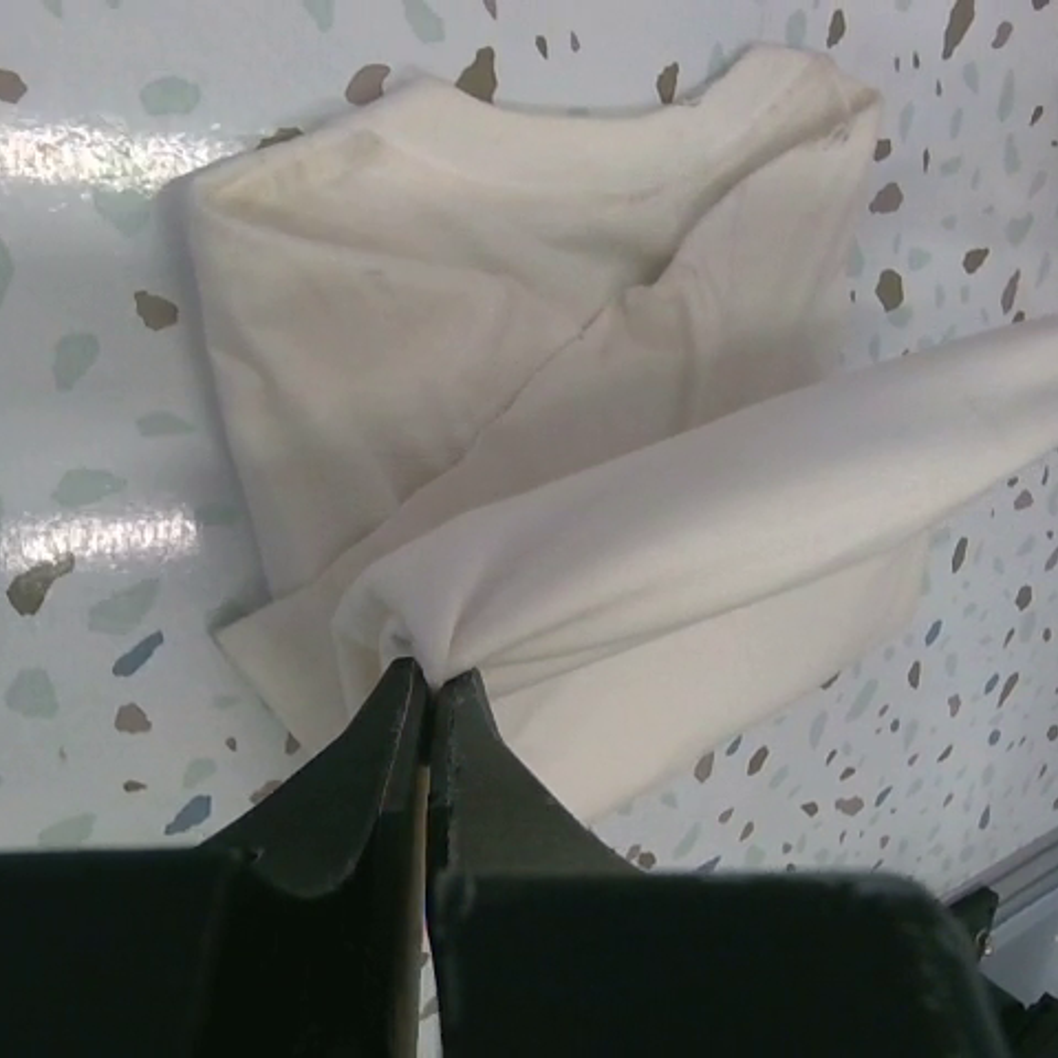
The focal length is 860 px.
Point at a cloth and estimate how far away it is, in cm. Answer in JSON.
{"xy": [552, 441], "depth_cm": 28.2}
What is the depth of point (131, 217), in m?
0.203
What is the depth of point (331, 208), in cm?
22.7
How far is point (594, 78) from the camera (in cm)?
25.8
